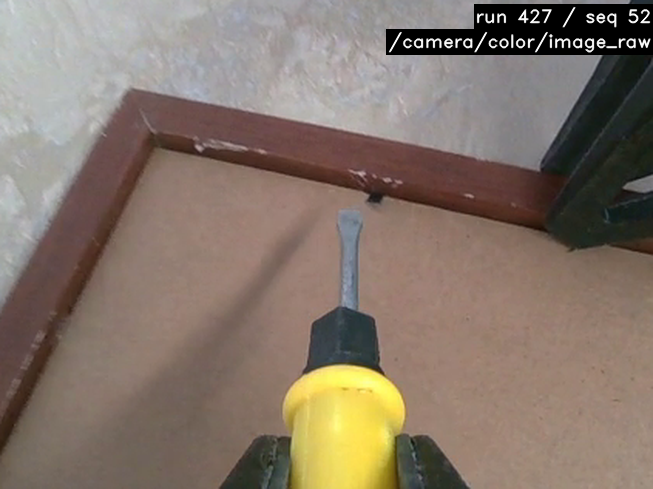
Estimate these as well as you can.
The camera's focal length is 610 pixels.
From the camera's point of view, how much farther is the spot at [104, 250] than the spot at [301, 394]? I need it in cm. 9 centimeters
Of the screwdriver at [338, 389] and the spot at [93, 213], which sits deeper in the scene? the spot at [93, 213]
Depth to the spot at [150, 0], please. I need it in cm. 24 centimeters
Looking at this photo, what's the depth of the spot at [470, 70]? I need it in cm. 22 centimeters
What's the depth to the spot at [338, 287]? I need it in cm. 17 centimeters
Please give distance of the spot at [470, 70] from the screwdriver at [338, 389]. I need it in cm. 16 centimeters
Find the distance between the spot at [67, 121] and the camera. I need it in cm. 21 centimeters
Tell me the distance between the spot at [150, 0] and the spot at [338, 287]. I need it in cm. 15 centimeters
